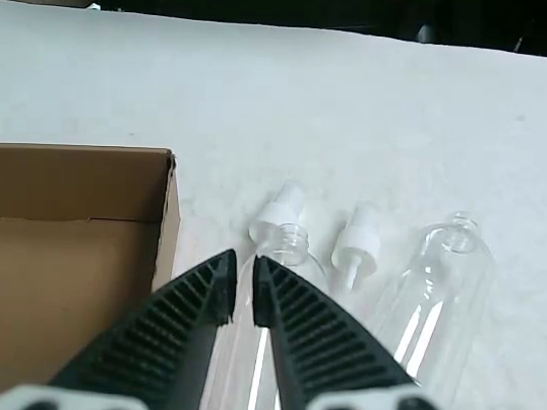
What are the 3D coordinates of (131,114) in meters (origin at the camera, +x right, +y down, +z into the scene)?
(-0.115, -0.074, 0.370)

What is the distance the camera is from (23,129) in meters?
0.349

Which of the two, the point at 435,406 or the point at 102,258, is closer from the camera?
the point at 435,406

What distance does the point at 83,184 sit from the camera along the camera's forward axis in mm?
254

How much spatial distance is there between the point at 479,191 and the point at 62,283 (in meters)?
0.279

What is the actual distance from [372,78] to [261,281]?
0.344 m

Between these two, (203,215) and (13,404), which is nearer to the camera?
(13,404)

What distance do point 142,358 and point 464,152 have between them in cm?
32.6

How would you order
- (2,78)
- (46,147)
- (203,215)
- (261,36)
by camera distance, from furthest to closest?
1. (261,36)
2. (2,78)
3. (203,215)
4. (46,147)

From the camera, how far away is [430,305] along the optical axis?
10.28 inches

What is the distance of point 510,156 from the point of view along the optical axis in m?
0.360

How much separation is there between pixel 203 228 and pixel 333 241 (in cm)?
8.2

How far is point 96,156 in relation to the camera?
237 millimetres

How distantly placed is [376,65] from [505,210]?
19.5 cm

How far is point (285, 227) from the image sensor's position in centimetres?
27.4

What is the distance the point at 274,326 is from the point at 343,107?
31.0 centimetres

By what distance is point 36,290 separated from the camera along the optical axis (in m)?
0.250

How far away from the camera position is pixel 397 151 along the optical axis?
35.5 centimetres

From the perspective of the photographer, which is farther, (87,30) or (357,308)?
(87,30)

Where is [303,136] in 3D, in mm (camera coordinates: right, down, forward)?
(24, -54, 361)

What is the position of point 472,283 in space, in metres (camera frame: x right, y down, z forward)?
(0.117, 0.046, 0.273)

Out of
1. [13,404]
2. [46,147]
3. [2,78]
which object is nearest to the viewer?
[13,404]

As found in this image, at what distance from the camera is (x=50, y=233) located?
27.5cm
